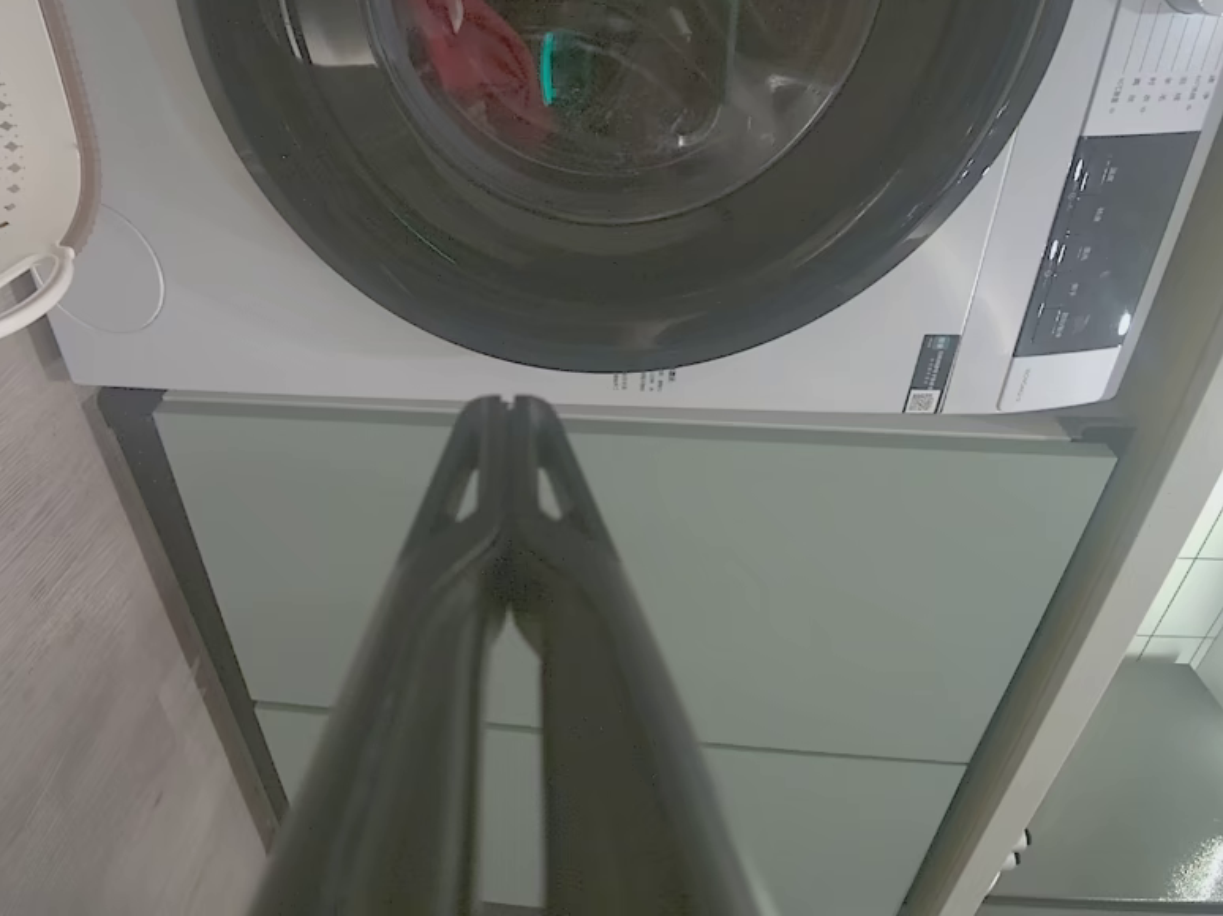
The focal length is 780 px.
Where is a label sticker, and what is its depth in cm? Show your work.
Location: (942, 345)
Edges: (920, 412), (942, 335)
Span in the image = √((942 − 920)² + (412 − 335)²) = 80 px
Actual span ≈ 6.2 cm
Depth = focal length × actual span / span in the image = 780 × 6.2 / 80 = 60.5 cm
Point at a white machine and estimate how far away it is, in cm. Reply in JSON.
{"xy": [210, 310], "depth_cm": 61.7}
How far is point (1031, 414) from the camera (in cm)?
62.3
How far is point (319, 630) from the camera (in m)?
0.83
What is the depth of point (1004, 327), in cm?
55.3
